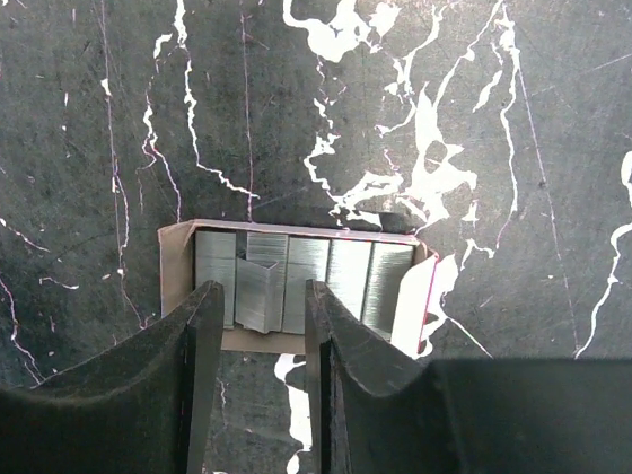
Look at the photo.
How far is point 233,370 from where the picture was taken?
6.9 inches.

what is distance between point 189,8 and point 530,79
3.8 inches.

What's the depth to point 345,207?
6.0 inches.

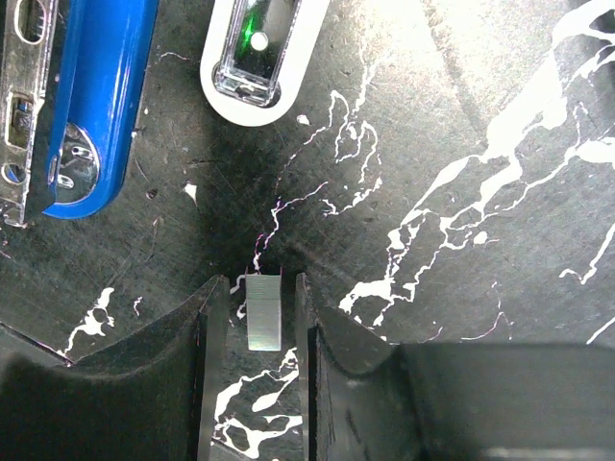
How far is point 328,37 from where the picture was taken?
4.5 inches.

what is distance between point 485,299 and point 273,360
3.3 inches.

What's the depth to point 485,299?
6.1 inches.

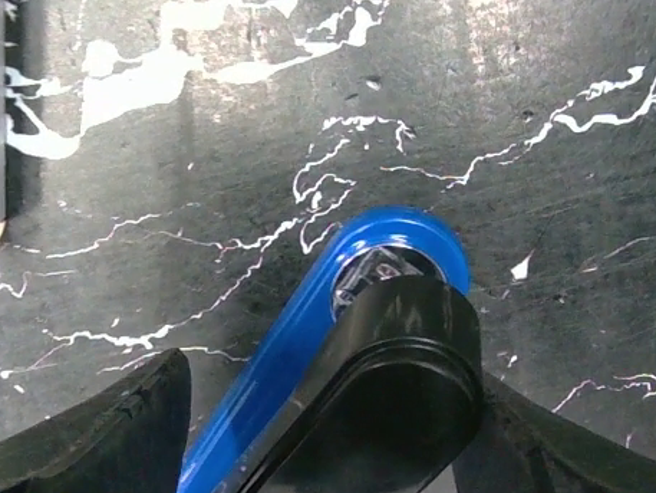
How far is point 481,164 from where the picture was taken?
5.9 inches.

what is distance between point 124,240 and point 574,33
4.6 inches.

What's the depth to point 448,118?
5.8 inches.

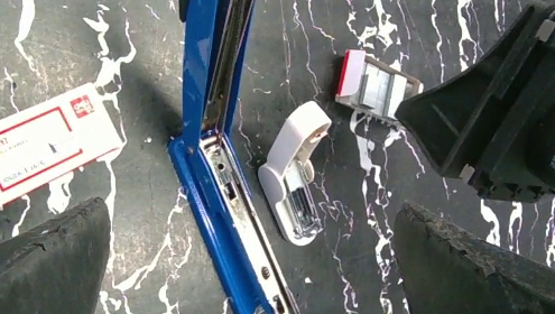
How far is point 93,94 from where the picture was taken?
9.8 inches.

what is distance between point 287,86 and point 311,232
4.0 inches.

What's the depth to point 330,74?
13.9 inches.

